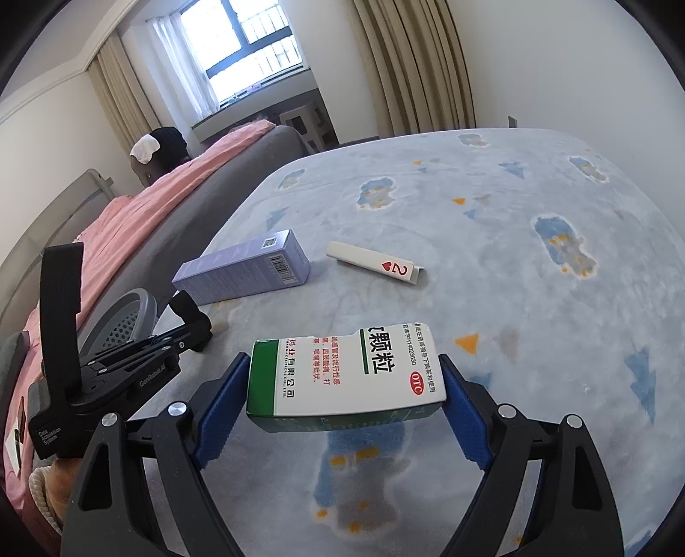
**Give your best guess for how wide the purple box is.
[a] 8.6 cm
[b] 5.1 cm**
b

